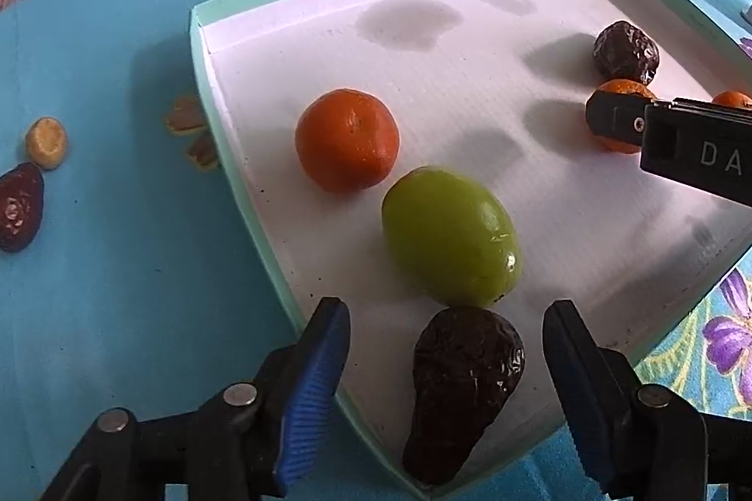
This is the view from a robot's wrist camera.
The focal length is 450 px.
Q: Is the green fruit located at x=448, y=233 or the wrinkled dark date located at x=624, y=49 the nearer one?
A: Closer: the green fruit
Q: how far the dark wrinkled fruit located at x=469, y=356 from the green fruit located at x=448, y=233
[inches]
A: roughly 1.4 inches
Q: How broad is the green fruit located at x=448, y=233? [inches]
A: I'd put it at 1.9 inches.
